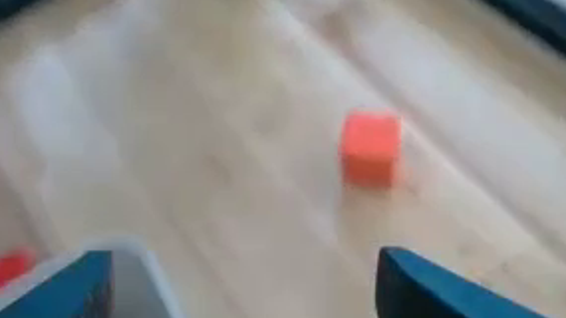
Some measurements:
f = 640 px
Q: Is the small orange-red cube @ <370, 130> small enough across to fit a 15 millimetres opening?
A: no
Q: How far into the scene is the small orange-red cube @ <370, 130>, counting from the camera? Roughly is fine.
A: about 365 millimetres
